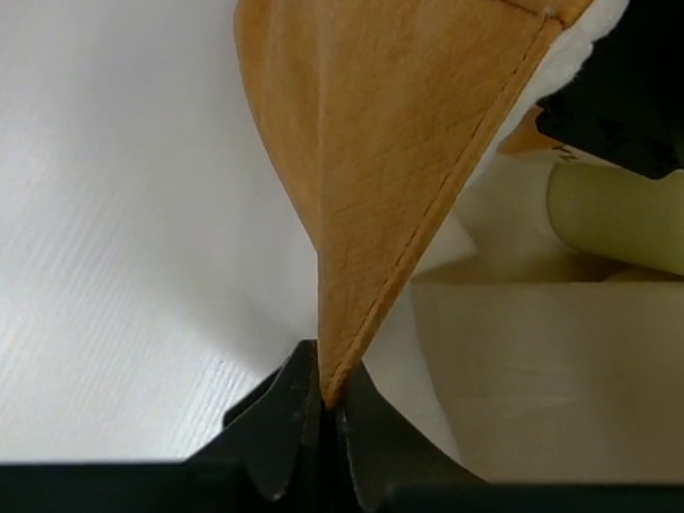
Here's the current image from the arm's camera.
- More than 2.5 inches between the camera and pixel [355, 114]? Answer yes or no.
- Yes.
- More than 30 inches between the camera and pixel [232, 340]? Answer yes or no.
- No.
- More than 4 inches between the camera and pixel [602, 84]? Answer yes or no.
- Yes.
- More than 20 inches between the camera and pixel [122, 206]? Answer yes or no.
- No.
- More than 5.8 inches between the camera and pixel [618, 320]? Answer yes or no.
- Yes.
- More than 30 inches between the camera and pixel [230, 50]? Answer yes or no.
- No.
